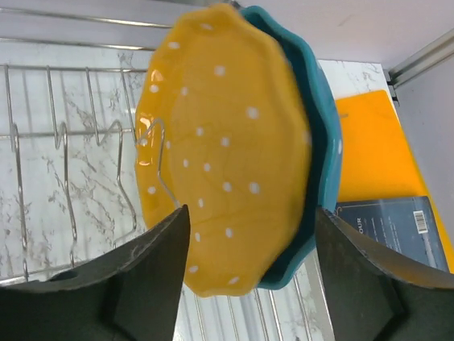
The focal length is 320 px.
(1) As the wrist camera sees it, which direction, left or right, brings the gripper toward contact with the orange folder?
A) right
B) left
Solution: A
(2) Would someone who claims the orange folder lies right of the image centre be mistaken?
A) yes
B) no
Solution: B
